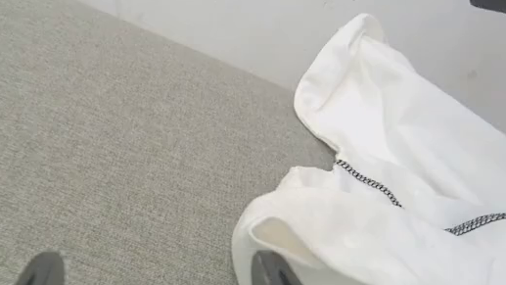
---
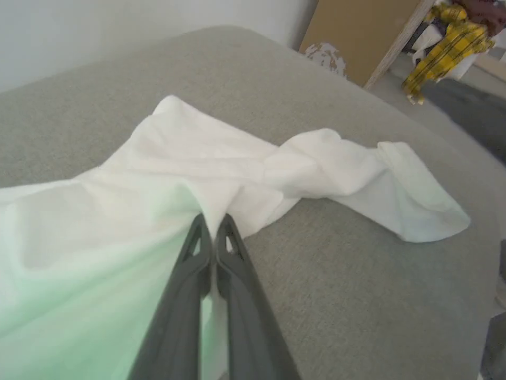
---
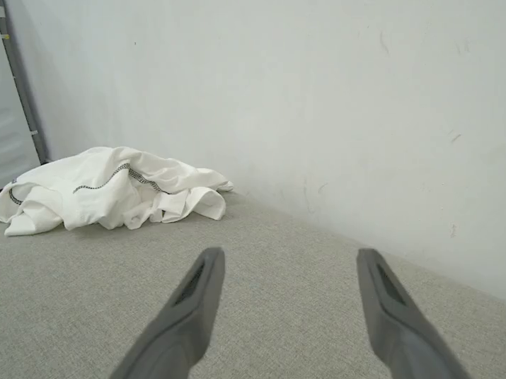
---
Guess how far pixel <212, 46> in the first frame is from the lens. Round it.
22 in
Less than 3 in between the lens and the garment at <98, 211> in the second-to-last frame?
no
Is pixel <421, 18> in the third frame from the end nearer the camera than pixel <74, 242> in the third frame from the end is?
no
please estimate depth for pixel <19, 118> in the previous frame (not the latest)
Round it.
8 in
